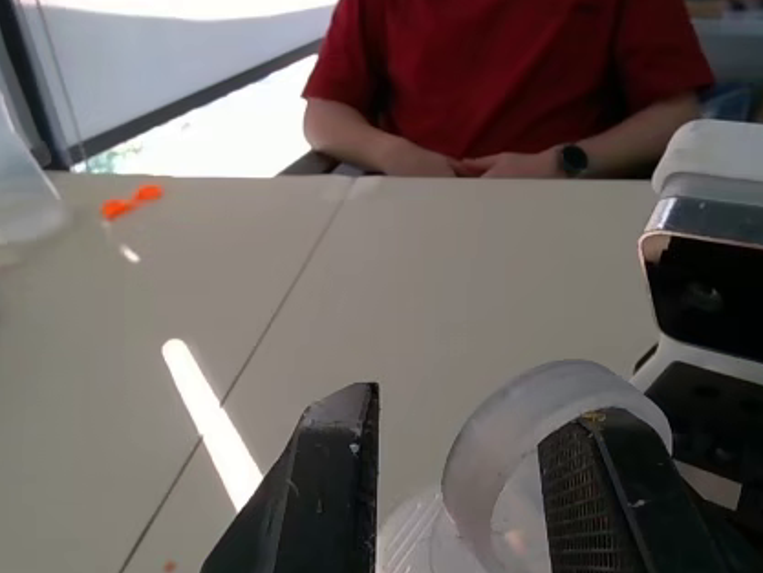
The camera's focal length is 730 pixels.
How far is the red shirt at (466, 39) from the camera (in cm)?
104.2
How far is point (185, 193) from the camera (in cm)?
74.7
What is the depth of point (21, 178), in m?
0.67
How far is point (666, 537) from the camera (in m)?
0.07
